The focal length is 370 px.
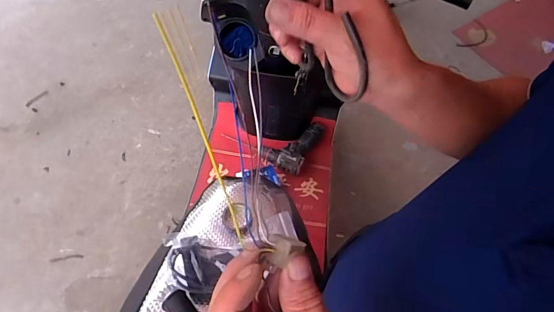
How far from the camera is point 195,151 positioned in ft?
5.132

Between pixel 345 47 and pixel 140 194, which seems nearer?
pixel 345 47

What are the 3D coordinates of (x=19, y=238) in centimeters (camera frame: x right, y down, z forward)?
(-91.5, 29.3, 132.3)

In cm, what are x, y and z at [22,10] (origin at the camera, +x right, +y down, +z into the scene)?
(-127.4, -72.8, 186.1)

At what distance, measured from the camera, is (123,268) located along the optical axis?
1.294m

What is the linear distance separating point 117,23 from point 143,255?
119.1cm

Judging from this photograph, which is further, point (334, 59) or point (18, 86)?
point (18, 86)

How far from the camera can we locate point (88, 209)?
1.407m

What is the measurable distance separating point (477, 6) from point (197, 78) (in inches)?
55.98

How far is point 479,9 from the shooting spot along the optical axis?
1.853m

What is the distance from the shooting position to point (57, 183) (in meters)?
1.449

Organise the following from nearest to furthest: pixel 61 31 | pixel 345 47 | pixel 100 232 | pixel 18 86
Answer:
pixel 345 47, pixel 100 232, pixel 18 86, pixel 61 31

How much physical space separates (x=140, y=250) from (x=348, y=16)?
1276 millimetres

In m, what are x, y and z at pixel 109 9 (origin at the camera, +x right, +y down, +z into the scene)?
(-0.861, -0.756, 1.919)

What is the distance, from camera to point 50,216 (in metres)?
1.379

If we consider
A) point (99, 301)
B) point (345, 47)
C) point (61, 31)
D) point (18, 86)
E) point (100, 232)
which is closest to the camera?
point (345, 47)

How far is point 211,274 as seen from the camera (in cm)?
52.3

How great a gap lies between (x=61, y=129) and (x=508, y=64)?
203.4 centimetres

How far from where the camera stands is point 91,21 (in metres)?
1.882

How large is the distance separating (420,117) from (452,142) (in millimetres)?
57

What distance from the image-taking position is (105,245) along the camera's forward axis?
134.0 cm

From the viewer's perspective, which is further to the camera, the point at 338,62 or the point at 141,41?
the point at 141,41

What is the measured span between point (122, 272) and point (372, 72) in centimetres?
126.3
